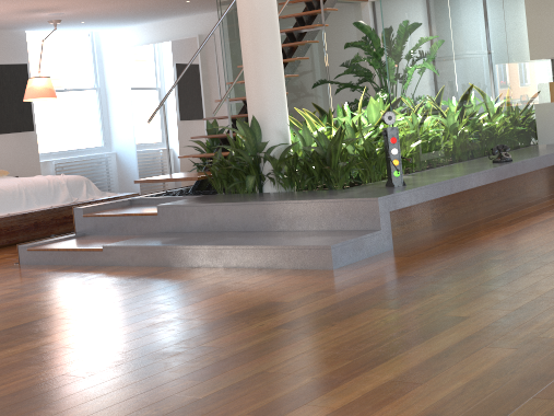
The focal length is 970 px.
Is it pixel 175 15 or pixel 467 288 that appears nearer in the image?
pixel 467 288

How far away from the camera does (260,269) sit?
6393mm

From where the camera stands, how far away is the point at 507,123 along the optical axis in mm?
9715

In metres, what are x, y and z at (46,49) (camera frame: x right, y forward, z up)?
(-3.05, 12.93, 2.10)

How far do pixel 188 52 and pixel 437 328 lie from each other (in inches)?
344

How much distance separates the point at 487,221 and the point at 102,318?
3.35m

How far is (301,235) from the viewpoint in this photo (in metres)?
6.68

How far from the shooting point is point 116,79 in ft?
44.1

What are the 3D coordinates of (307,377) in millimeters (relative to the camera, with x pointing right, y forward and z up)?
(119, 3758, -639)

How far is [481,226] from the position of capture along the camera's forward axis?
7.27 metres

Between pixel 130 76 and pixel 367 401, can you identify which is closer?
pixel 367 401

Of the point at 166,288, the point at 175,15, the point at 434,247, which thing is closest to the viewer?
the point at 166,288

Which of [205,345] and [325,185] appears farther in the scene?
[325,185]

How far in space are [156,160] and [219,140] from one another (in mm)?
3615

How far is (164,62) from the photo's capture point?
41.7 feet

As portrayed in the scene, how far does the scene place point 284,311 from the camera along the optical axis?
5008 mm

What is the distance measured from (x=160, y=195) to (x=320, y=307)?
14.2 ft

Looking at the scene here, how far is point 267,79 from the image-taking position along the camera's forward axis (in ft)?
25.6

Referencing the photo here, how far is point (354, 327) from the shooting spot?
447cm

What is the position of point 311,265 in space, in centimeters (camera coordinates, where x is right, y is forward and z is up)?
(22, 618, -36)

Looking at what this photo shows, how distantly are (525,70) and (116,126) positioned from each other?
5.99 meters

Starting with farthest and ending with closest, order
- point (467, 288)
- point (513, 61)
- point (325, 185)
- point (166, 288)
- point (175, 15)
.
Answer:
point (175, 15) > point (513, 61) > point (325, 185) > point (166, 288) > point (467, 288)

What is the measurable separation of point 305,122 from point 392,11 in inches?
83.0
